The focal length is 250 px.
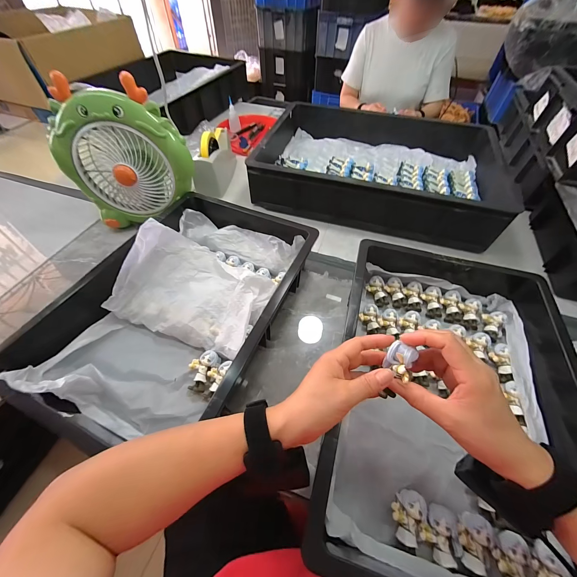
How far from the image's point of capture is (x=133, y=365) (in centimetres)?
41.4

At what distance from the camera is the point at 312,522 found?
0.240 metres

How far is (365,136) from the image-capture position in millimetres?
811

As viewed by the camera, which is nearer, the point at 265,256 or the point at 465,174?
the point at 265,256

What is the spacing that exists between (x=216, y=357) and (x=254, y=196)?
1.428 ft

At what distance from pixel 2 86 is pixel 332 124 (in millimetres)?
1102

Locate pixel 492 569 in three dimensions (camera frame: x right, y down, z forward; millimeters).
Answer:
(218, 301, 271)

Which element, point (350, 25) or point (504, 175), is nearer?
point (504, 175)

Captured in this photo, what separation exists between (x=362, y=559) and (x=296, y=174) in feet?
2.037

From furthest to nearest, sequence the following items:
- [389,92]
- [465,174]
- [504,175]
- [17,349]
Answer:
[389,92]
[465,174]
[504,175]
[17,349]

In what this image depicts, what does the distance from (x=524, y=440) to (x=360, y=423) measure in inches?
7.44

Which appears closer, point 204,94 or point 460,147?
point 460,147

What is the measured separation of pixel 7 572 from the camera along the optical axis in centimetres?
17.3

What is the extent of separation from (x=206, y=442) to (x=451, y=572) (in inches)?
11.37

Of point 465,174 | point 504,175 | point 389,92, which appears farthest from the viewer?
point 389,92

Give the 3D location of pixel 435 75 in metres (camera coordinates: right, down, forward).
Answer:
(0.558, -0.808, 0.957)

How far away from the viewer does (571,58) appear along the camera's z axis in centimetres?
126.8

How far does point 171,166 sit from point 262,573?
673mm

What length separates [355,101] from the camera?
110.6 centimetres

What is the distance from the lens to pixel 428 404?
0.787ft

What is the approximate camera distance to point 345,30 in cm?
165.4

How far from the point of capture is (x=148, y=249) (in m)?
0.448

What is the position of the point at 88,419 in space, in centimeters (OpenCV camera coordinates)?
(-28.4, 18.7, 36.0)
